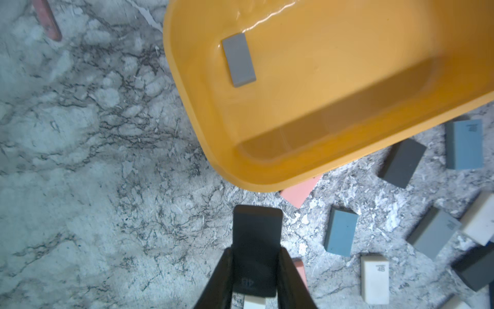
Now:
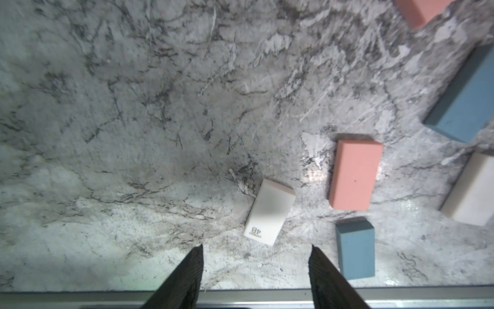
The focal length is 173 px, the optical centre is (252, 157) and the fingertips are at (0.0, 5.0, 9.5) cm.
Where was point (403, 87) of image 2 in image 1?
[305, 231]
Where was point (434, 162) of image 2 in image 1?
[342, 266]
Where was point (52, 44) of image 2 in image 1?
[127, 244]
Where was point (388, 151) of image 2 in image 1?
[312, 264]
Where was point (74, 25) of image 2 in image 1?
[138, 234]
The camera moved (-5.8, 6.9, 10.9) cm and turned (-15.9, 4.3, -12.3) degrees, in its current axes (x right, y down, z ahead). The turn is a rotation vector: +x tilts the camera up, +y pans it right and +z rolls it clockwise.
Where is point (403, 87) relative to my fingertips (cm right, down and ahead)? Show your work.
Same point in image 1: (305, 231)
Lens distortion: small
Without the rotation = (305, 231) rotated by (15.9, -4.3, 12.3) degrees = (277, 186)
Disparity in x = 277 − 403 = -126 px
Pixels from centre = 277 − 252 = 25 px
Depth = (focal length × move right − pixels from centre × move ahead) / disparity = (173 × (-5.8) − 25 × 10.9) / (-126) = (-1003.4 − 272.5) / (-126) = -1275.9 / (-126) = 10.1 cm
Right of the camera ≈ 8.9 cm
Down from the camera ≈ -3.8 cm
Offset = (right, down, depth) − fingertips = (8.9, -3.8, 10.1) − (0.0, 5.0, 9.5) = (8.9, -8.8, 0.6) cm
Between the fingers? no
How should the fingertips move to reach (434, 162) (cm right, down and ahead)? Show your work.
Same point in image 1: (342, 266)
Lens distortion: small
Without the rotation = (342, 266) rotated by (15.9, -4.3, 12.3) degrees = (300, 218)
Disparity in x = 300 − 434 = -134 px
Pixels from centre = 300 − 252 = 48 px
Depth = (focal length × move right − pixels from centre × move ahead) / disparity = (173 × (-5.8) − 48 × 10.9) / (-134) = (-1003.4 − 523.2) / (-134) = -1526.6 / (-134) = 11.4 cm
Right of the camera = (x − centre x) × depth / focal length = (434 − 252) × 11.4 / 173 = 12.0 cm
Down from the camera = (y − centre y) × depth / focal length = (162 − 157) × 11.4 / 173 = 0.3 cm
Offset = (right, down, depth) − fingertips = (12.0, 0.3, 11.4) − (0.0, 5.0, 9.5) = (12.0, -4.7, 1.9) cm
Between the fingers? no
